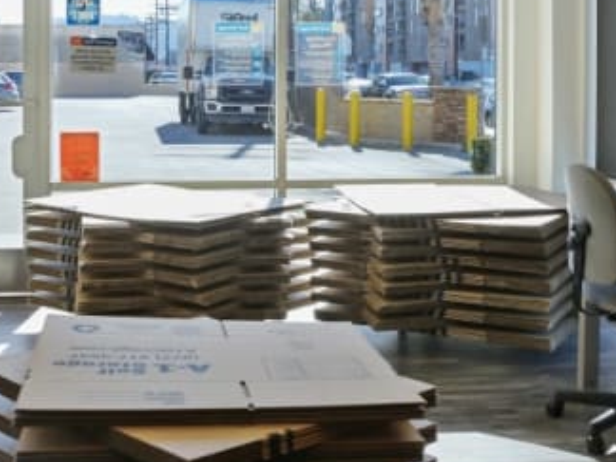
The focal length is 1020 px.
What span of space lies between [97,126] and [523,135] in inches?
105

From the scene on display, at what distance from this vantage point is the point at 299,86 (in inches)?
248

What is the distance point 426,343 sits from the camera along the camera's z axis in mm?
5457

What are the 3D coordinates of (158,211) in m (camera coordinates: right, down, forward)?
(-0.74, -0.09, 5.02)

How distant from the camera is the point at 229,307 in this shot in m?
5.02

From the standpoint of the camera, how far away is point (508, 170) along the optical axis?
6551 millimetres

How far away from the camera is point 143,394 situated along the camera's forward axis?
1.61m

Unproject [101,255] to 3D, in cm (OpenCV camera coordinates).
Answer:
(-99, 12, 485)

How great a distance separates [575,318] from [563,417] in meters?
1.09

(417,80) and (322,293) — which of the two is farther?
(417,80)

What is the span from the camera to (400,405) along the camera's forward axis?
164 cm

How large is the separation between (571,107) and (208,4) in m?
2.30

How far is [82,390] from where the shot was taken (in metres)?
1.61

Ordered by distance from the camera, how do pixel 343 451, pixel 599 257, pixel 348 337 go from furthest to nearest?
pixel 599 257 → pixel 348 337 → pixel 343 451

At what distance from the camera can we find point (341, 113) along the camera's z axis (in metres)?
6.37

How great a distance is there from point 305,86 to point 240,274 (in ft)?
5.57

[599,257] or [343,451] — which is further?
[599,257]

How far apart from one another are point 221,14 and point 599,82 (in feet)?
7.63

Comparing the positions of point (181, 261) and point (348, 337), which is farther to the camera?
point (181, 261)

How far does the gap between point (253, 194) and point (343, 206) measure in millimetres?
739

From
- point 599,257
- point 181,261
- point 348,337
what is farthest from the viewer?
point 181,261

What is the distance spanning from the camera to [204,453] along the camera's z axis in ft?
4.83

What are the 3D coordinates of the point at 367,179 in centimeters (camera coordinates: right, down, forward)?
(37, -32, 640)
